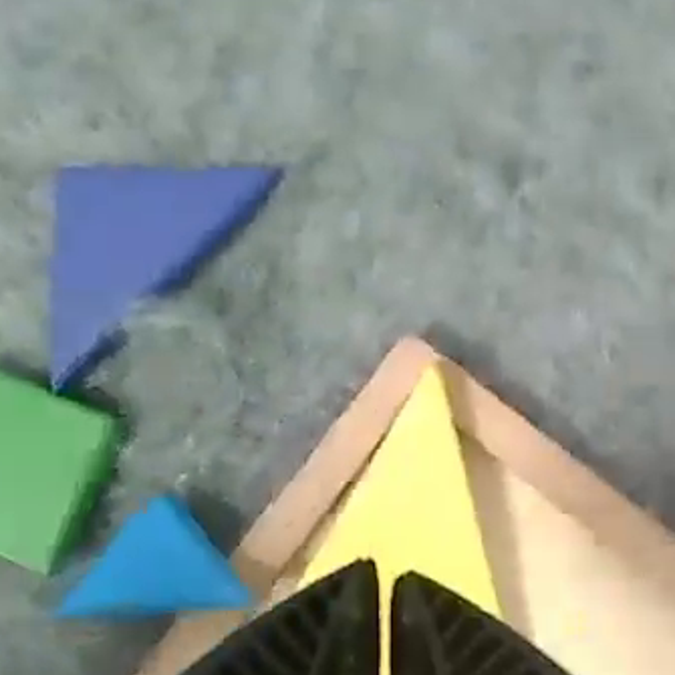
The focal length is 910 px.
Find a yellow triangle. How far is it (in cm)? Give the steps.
Position in the image: (408, 518)
Endpoints: (304, 572), (478, 530)
Apparent size = √((478 - 304)² + (572 - 530)²) = 179 px
Physical size ≈ 3.7 cm
Distance from the camera = focal length × physical size / apparent size = 910 × 3.7 / 179 = 18.8 cm
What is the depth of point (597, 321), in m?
0.195
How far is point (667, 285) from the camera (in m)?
0.195
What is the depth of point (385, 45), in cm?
19.8
